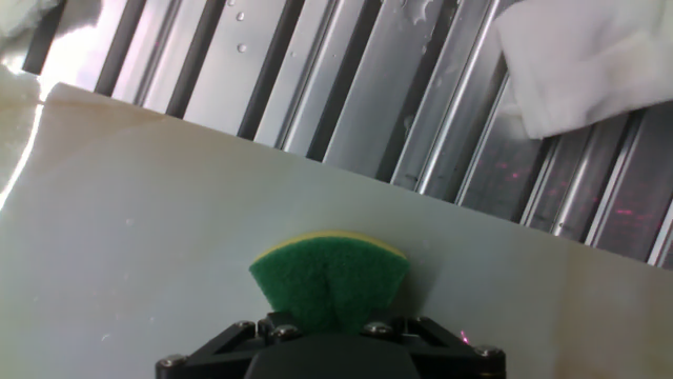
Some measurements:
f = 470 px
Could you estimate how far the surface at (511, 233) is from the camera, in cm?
26.6 cm
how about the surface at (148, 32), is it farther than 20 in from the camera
no
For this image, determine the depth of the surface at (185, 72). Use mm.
259 mm
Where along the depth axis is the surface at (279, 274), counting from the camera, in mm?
180 mm
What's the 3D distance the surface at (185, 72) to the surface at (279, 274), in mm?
138 mm
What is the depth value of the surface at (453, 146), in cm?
26.5 cm
